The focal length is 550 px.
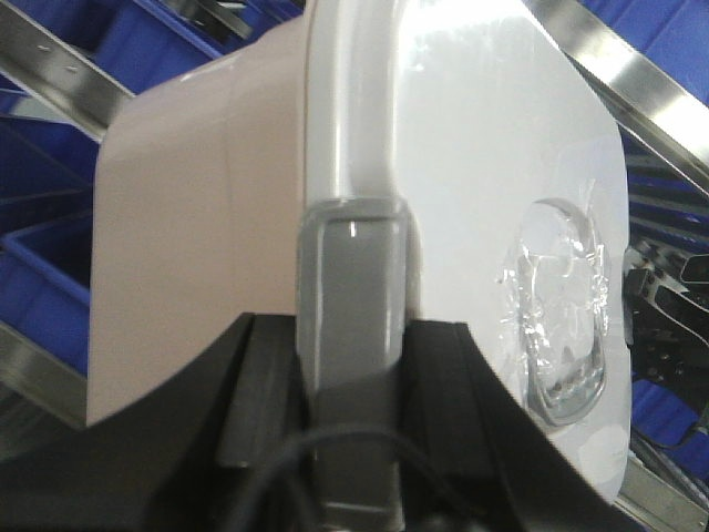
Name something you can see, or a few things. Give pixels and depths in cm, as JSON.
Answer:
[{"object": "white bin", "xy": [188, 244], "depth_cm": 17.0}, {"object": "grey latch", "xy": [355, 277], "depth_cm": 10.2}]

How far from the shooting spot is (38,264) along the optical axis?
945mm

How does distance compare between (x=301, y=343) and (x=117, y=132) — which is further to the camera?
(x=117, y=132)

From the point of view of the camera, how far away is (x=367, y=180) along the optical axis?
111mm

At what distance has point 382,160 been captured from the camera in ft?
0.364

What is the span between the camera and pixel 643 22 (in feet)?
2.966

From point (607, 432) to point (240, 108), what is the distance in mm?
248

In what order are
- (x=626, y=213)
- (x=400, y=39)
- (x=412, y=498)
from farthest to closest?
(x=626, y=213), (x=400, y=39), (x=412, y=498)

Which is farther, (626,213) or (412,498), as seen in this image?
(626,213)

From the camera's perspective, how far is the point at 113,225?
0.198 metres

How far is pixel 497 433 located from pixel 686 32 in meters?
1.041

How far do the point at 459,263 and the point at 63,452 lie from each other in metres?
0.109

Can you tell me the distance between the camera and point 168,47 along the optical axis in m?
0.970

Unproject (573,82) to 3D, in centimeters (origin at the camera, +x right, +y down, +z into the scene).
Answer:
(9.5, -6.5, 22.5)

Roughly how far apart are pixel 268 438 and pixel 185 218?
0.105 metres

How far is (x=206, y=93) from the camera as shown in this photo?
167 mm

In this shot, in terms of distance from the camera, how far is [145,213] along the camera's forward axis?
18.6 centimetres

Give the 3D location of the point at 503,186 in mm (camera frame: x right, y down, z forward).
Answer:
(51, -17, 173)
